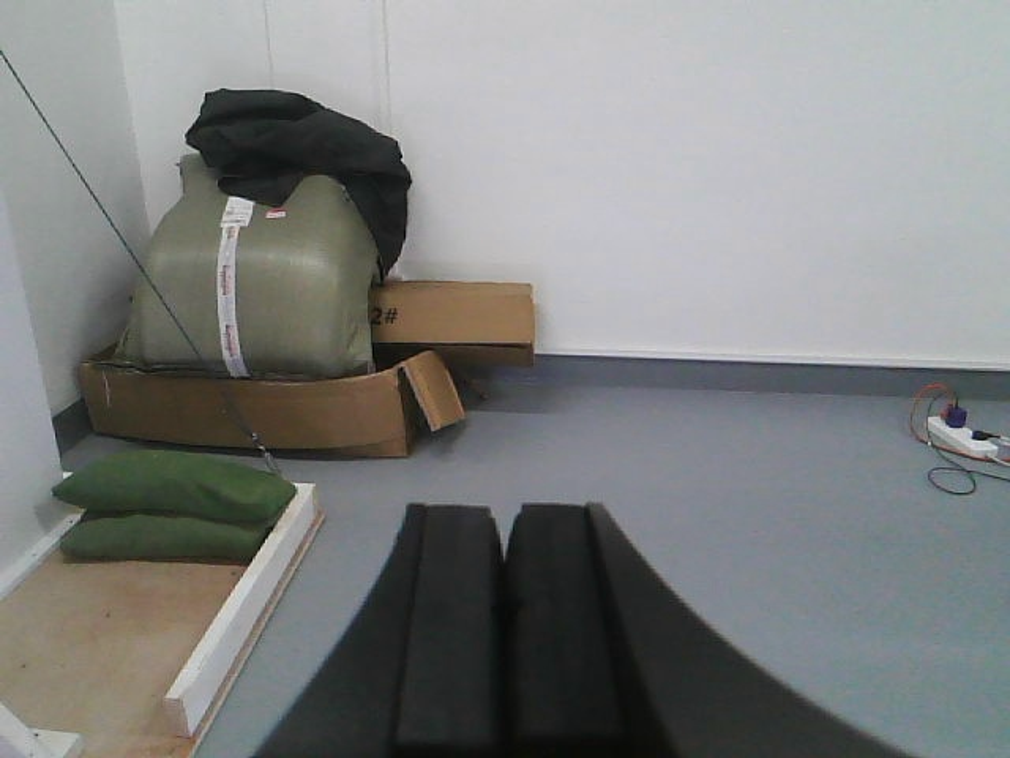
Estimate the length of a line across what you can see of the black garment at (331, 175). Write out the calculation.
True size: about 59.9 cm
Opposite edges: (201, 110), (406, 214)
Apparent size = sqrt((406 - 201)^2 + (214 - 110)^2) = 230 px
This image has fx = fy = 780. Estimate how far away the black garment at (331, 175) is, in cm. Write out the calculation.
Depth = focal length * true size / apparent size = 780 * 59.9 / 230 = 203.1 cm
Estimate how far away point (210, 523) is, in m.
1.582
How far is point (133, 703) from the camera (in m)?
1.254
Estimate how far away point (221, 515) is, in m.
1.568
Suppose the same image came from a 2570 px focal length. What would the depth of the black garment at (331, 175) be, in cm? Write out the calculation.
Depth = focal length * true size / apparent size = 2570 * 59.9 / 230 = 669.3 cm
